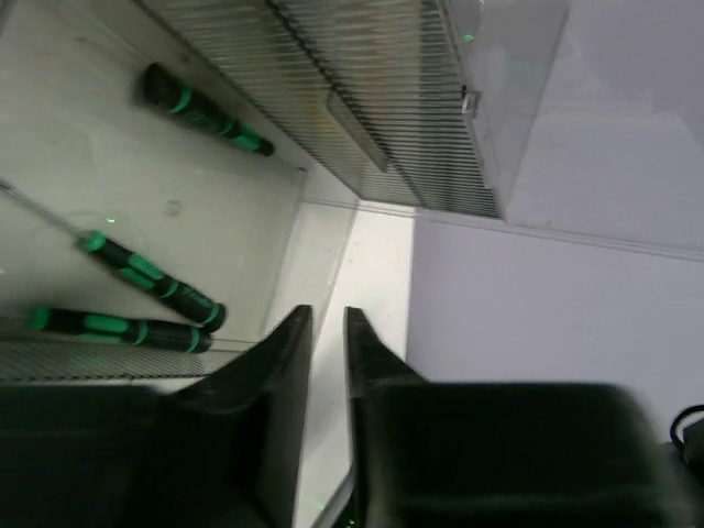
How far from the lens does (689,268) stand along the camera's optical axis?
21.17 inches

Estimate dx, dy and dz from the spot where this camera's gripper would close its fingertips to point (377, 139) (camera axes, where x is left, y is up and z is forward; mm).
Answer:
(-21, 76, 49)

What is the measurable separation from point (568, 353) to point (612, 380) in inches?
2.69

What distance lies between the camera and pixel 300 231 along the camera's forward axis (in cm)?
36.1

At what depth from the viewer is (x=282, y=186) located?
0.325 metres

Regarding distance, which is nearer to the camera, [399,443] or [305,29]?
[399,443]

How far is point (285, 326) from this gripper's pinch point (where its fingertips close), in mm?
30

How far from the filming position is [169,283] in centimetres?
23.1

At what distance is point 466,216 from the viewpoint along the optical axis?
28.4 cm

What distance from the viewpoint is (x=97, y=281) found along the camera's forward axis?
0.683 feet

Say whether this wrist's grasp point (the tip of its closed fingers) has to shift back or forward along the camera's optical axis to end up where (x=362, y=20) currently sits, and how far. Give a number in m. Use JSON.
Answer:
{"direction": "back", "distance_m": 0.028}

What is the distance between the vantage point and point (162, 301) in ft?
0.790

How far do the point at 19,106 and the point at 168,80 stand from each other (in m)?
0.066

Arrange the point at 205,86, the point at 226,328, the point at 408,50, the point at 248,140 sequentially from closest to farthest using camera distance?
the point at 408,50 < the point at 205,86 < the point at 248,140 < the point at 226,328

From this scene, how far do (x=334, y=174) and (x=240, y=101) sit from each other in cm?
7.4

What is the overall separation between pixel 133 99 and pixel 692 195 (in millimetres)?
402

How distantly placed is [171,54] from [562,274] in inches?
22.52

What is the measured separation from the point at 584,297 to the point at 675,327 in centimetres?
11.3

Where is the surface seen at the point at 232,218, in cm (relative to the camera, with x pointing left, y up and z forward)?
(7.3, 3.3, 28.4)

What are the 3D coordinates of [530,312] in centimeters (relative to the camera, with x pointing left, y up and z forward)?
(-28.3, -6.8, 65.0)

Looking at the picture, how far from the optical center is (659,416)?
614 millimetres

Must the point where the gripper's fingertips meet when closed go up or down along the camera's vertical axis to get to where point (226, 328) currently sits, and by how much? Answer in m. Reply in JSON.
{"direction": "down", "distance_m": 0.025}

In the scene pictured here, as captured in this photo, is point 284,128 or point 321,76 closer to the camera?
point 321,76

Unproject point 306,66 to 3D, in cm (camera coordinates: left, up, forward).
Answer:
(1.3, 7.1, 15.2)

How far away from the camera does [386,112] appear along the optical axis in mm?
170

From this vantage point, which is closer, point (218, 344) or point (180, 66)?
point (180, 66)

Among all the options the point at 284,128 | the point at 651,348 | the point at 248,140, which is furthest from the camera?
the point at 651,348
